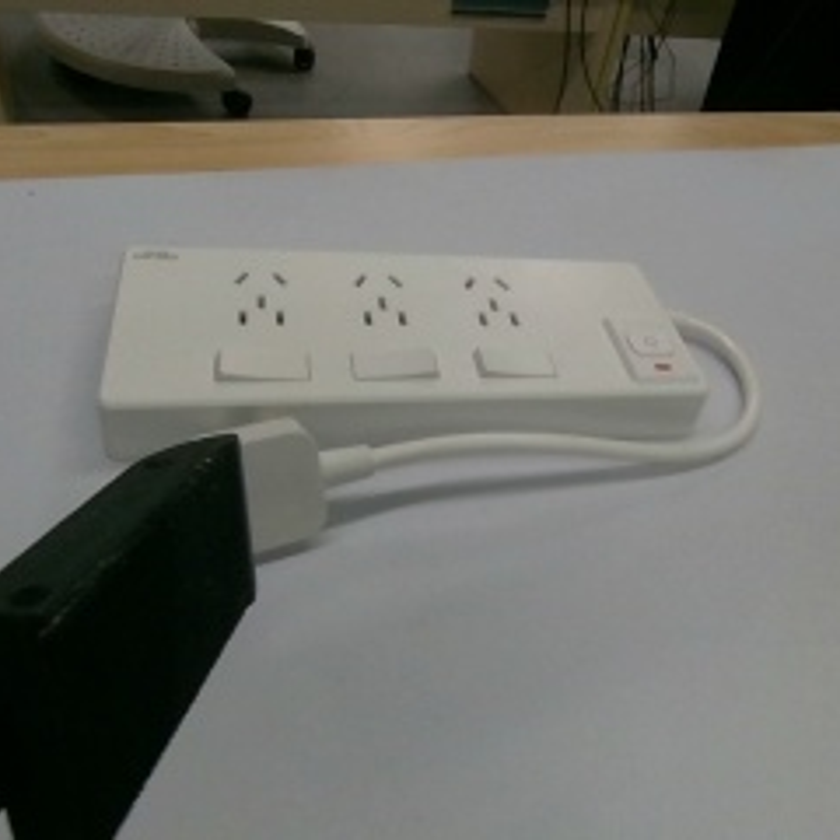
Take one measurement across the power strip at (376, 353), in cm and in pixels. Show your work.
Physical size ≈ 20.8 cm
Edge pixels: (110, 353), (687, 353)
Apparent size = 687 - 110 = 577 px
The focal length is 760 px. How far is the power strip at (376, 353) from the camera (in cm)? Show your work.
Distance = focal length · physical size / apparent size = 760 · 20.8 / 577 = 27.4 cm
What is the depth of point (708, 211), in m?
0.452
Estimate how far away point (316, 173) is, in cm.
39.5
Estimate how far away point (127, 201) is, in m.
0.344
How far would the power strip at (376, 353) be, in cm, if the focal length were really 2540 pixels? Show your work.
Distance = focal length · physical size / apparent size = 2540 · 20.8 / 577 = 91.6 cm
